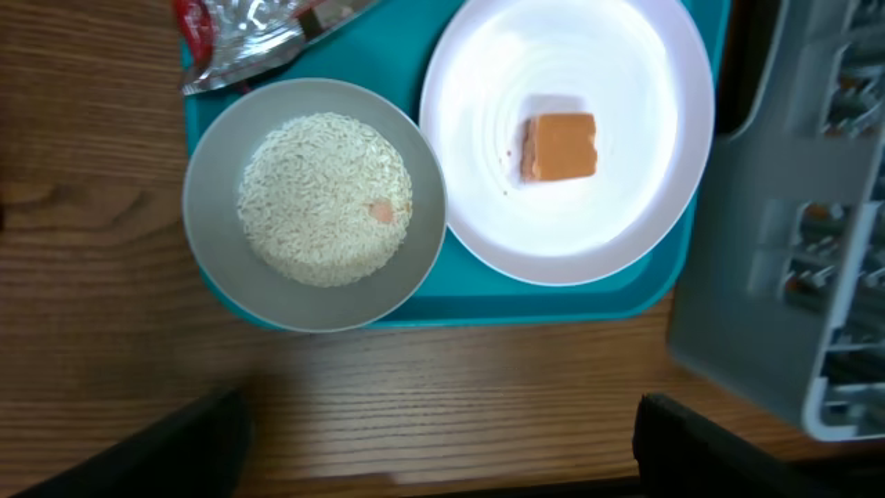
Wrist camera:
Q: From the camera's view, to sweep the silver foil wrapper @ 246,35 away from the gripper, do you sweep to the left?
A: yes
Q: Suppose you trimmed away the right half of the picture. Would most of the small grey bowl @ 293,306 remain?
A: yes
